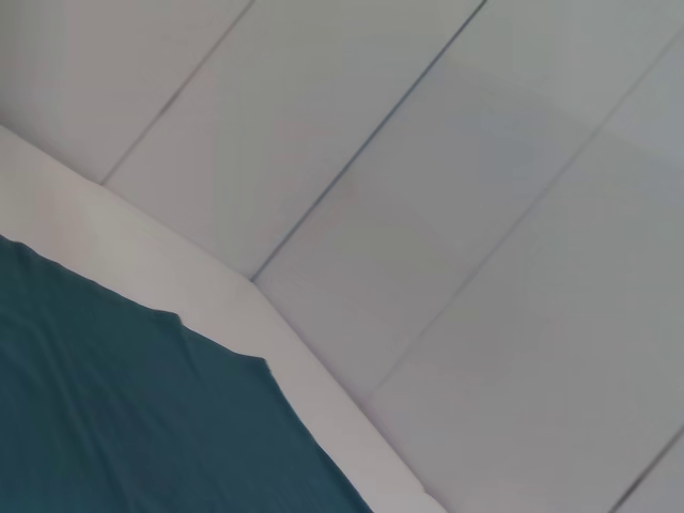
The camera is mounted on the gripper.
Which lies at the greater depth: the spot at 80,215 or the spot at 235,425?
The spot at 80,215
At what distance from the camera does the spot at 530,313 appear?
40.3 inches
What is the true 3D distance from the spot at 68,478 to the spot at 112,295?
12.8 inches
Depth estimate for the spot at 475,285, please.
43.1 inches
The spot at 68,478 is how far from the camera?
14.4 inches
